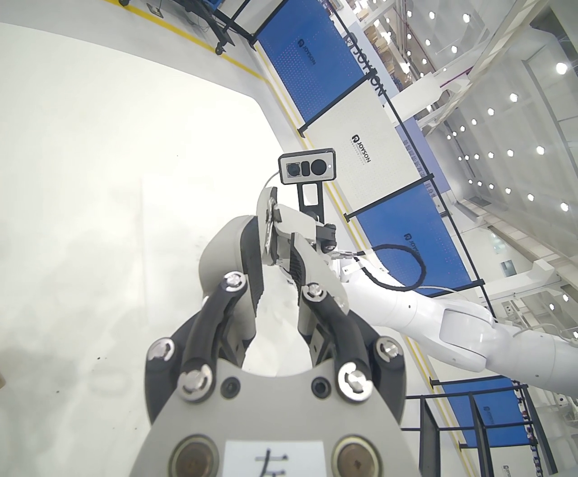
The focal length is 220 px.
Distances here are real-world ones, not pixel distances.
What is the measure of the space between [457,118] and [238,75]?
6.139 meters

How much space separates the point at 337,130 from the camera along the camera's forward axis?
8.791ft

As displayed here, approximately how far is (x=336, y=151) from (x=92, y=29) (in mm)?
2471

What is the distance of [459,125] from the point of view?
539.8cm

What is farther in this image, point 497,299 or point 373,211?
point 497,299

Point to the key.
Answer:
[268, 232]

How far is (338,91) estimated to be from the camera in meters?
2.528

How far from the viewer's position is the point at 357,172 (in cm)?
273.1

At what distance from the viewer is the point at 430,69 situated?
4941mm

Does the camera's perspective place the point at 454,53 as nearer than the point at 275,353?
No

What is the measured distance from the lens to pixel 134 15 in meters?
1.393

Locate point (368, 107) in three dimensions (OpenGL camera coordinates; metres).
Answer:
(1.015, 1.513, -2.434)

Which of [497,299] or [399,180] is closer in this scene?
[399,180]

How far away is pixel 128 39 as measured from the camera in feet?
4.214

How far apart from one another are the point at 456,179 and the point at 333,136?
5.322 metres

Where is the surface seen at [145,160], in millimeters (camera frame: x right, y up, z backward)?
(-192, 110, -299)

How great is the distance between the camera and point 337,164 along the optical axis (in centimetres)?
281.5

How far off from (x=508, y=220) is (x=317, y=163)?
7.217 meters
